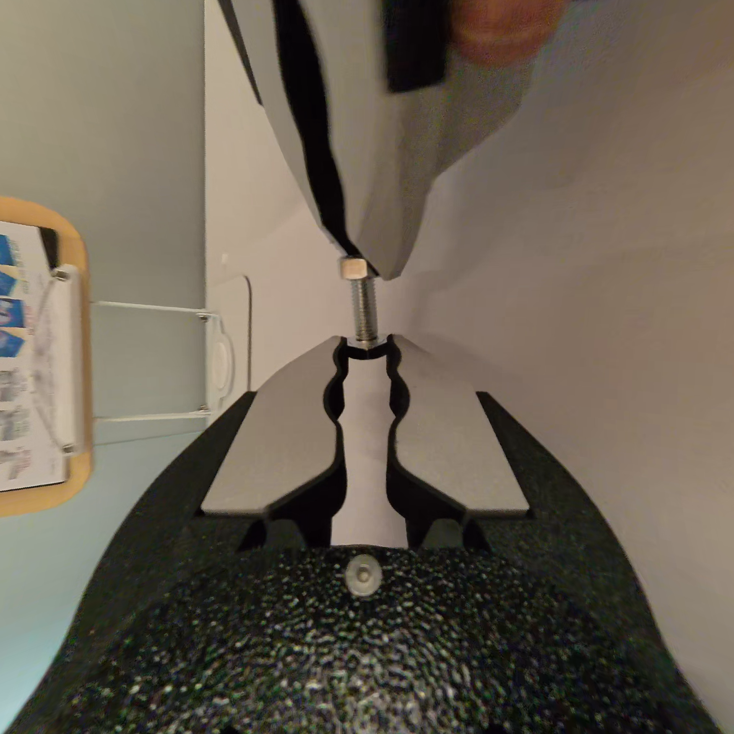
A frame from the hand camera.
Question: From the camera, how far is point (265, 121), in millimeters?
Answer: 314 millimeters

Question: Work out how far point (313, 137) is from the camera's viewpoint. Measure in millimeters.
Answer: 92 millimeters

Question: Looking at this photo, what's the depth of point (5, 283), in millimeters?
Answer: 312 millimeters

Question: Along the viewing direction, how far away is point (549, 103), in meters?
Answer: 0.116 meters

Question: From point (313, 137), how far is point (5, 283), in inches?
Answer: 16.3 inches

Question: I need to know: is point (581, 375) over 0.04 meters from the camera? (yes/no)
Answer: yes

